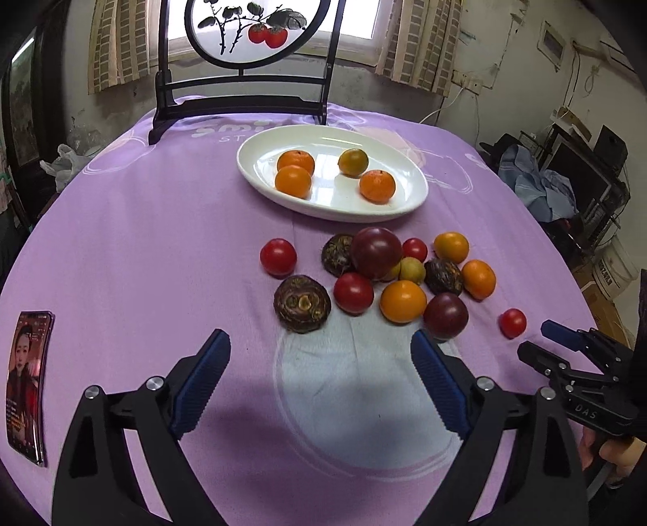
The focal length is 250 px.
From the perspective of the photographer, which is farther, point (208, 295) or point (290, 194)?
point (290, 194)

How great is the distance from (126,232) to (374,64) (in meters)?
1.111

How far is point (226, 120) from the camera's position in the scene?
428 mm

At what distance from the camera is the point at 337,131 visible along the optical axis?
0.389 meters

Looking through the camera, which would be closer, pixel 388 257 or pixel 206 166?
pixel 388 257

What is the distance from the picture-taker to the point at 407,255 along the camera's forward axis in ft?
0.780

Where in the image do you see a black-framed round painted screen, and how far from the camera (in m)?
[242, 73], 0.362 m

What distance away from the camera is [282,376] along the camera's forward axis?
160 mm

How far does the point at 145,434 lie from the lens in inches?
1.75

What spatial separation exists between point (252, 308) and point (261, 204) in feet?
0.437

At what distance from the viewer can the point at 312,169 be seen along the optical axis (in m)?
0.290

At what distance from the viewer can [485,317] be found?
21.5cm

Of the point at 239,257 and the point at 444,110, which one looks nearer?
the point at 239,257

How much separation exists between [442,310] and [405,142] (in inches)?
16.23

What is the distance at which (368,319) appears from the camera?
7.86 inches

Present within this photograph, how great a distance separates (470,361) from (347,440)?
13.0cm

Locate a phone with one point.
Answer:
[26,384]

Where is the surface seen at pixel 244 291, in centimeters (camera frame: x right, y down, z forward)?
(-6.2, 2.1, 19.9)

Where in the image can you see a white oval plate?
(409, 161)

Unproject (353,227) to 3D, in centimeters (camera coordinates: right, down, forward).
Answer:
(3.7, -4.3, 26.9)
